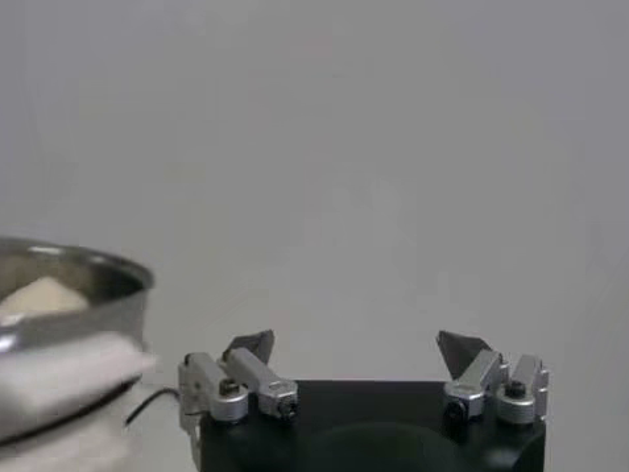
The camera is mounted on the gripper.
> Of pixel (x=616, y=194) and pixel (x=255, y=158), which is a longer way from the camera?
pixel (x=255, y=158)
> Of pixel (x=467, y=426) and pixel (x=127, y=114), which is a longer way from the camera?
pixel (x=127, y=114)
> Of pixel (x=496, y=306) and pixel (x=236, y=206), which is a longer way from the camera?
pixel (x=236, y=206)
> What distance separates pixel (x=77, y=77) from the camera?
70.4 cm
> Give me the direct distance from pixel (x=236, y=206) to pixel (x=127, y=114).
23.9 cm
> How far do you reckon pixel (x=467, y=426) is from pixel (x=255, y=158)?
47.9 cm
